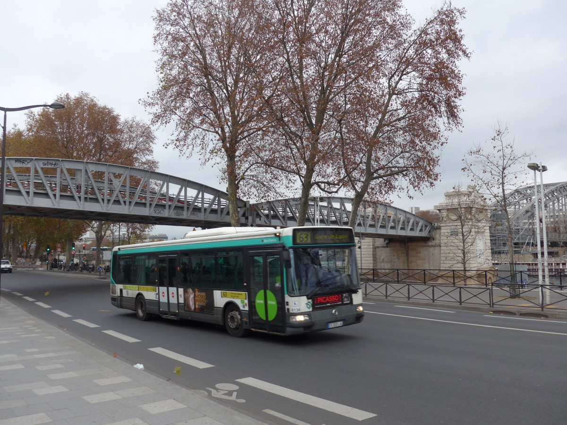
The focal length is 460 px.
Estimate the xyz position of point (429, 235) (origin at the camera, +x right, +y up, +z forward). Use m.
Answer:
(16.35, -2.56, 51.75)

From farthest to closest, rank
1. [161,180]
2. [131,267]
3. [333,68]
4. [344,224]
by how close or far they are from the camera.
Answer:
[344,224]
[161,180]
[333,68]
[131,267]

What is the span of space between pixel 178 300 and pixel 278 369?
6.09 meters

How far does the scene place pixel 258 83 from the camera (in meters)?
27.4

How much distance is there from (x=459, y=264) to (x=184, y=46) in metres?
31.4

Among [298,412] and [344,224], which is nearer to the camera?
[298,412]

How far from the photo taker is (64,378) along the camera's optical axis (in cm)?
718

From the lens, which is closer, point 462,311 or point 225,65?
point 462,311

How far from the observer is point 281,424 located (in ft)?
17.6

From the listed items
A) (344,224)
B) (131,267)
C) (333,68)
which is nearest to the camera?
(131,267)

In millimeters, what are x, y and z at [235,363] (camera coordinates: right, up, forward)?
(-900, -2806, 8602)

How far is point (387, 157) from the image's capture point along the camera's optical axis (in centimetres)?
2683

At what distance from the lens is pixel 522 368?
7.70 meters

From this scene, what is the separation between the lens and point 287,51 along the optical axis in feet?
87.0

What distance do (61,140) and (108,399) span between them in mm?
46295

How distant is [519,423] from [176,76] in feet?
92.8

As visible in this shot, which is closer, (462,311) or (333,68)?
(462,311)

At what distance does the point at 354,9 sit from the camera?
25641 millimetres

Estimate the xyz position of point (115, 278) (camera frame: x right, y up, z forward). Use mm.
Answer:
(-6120, -2419, 16859)

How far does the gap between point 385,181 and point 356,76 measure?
670 centimetres

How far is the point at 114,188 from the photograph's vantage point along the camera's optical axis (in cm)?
3172

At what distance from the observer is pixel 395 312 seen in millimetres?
16516

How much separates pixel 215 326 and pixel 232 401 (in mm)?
7242
